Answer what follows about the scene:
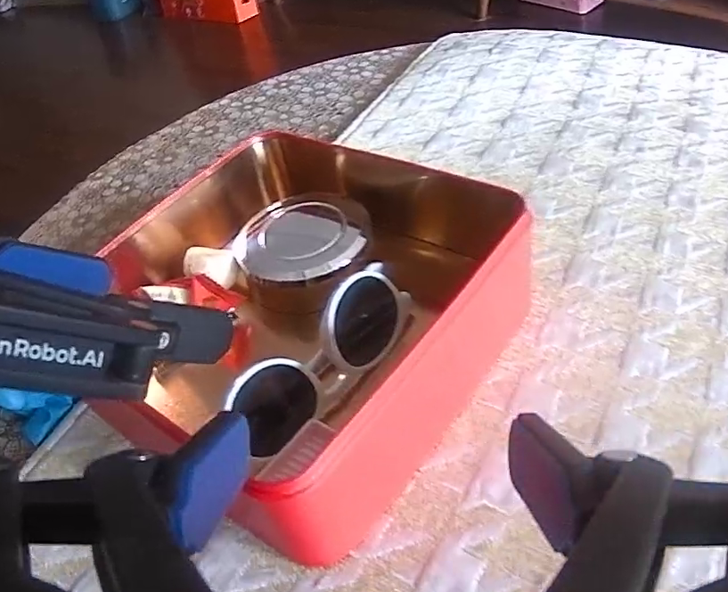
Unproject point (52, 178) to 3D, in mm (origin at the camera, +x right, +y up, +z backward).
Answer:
(-866, 317, -1679)

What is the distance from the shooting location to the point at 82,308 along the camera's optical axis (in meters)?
0.150

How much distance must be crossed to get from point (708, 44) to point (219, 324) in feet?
5.816

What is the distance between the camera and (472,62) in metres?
0.531

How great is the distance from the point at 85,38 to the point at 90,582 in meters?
2.829

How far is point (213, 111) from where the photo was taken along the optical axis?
58.9cm

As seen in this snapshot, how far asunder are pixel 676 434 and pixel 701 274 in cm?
10.8

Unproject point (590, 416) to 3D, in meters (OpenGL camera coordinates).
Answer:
(0.100, -0.054, -0.281)

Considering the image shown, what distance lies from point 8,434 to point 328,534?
21.4 centimetres

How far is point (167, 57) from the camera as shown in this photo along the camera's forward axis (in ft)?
6.904

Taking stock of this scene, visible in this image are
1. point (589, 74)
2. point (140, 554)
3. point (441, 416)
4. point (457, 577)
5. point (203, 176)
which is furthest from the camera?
point (589, 74)

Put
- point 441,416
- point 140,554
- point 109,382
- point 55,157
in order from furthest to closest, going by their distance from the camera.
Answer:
point 55,157, point 441,416, point 109,382, point 140,554

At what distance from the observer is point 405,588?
0.786 ft

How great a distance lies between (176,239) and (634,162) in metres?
0.297

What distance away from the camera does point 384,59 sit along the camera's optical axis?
60.8 cm

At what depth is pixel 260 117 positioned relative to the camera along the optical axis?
560 mm

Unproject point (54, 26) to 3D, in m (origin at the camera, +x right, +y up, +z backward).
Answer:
(-1.560, 1.332, -2.875)

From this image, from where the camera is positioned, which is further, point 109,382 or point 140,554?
point 109,382

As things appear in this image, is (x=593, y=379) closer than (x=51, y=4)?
Yes

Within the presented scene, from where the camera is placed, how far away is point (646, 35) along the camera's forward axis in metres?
1.627

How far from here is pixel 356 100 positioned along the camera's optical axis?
1.808 feet

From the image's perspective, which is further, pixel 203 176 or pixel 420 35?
pixel 420 35

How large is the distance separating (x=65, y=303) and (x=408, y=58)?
51.4cm
